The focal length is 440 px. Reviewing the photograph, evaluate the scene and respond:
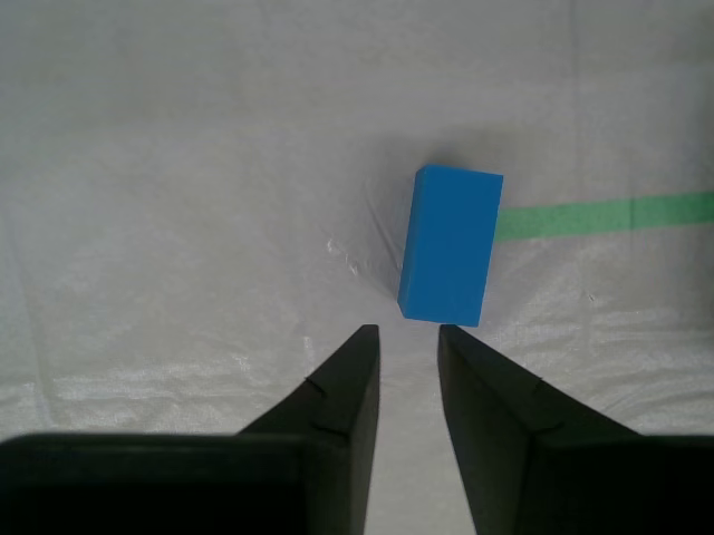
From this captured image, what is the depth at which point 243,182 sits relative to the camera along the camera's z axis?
25.4 centimetres

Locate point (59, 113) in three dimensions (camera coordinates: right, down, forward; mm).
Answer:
(-177, -91, 248)

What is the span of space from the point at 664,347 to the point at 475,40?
0.718 feet

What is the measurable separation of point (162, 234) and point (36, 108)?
99mm

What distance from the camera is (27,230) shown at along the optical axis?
0.841ft

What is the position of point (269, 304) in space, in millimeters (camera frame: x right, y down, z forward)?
(-59, 20, 264)

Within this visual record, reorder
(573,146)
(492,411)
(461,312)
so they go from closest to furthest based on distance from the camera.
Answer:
(492,411) < (461,312) < (573,146)

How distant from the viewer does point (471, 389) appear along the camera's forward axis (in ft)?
0.26

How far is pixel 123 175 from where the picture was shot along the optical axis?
9.95 inches

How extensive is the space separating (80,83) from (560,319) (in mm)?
314

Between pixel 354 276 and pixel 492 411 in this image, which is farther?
pixel 354 276

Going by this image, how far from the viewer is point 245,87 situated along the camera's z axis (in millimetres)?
247

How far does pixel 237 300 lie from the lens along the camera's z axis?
263mm

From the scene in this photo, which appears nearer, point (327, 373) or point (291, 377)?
point (327, 373)

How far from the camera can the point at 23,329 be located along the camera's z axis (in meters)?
0.26

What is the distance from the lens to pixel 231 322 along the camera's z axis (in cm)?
26.5

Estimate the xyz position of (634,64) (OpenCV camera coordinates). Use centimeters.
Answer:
(15.1, -11.8, 24.7)

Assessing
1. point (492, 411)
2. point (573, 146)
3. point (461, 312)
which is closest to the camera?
point (492, 411)

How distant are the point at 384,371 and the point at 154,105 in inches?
8.14

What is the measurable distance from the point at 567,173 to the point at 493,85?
67 millimetres

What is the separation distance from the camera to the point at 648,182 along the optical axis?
0.26 meters

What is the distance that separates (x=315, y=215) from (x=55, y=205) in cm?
15.4

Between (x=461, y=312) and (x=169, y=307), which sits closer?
(x=461, y=312)
